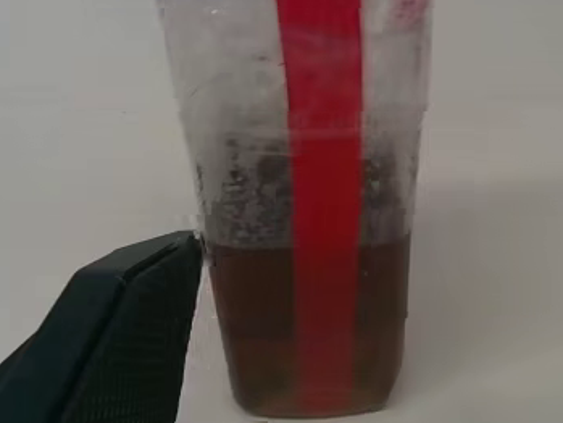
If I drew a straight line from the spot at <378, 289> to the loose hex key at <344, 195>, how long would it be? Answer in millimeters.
not in frame
Any reddish-brown drink in view? Write 1 for yes and 0 for no.
1
Out of the red label strip and the spot at <304, 393>, which is closer in?
the red label strip
